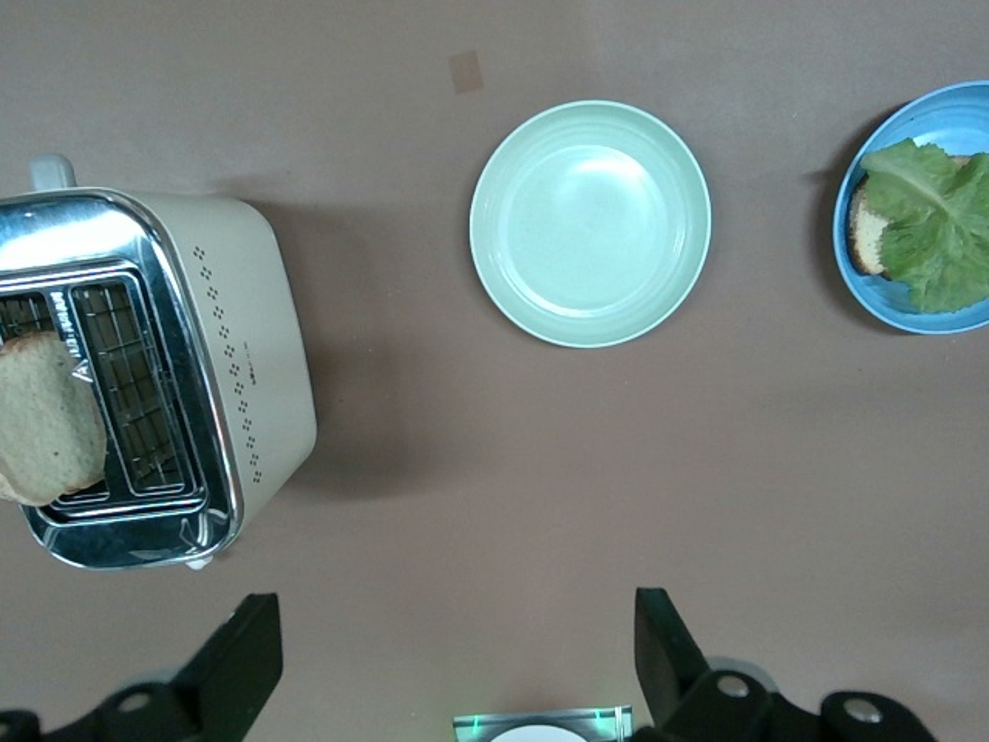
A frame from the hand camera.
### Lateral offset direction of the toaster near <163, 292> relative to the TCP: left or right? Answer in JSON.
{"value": "left"}

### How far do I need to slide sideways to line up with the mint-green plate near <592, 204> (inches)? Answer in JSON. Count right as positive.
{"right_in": 3.5}

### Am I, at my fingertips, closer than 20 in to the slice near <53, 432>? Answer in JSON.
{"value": true}

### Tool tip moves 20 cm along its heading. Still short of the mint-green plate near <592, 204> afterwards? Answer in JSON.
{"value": true}

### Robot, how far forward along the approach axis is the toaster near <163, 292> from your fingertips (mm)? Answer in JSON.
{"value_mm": 202}

